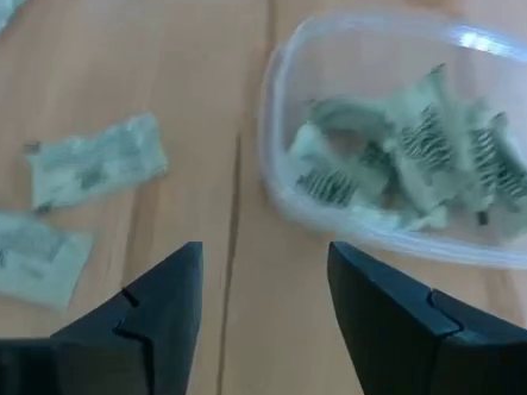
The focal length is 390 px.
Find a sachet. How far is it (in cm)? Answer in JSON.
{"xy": [95, 160], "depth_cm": 16.9}
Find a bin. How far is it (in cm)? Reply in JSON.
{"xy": [407, 242], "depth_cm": 13.0}
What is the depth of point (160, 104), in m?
0.19
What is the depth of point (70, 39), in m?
0.19
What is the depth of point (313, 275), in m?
0.17
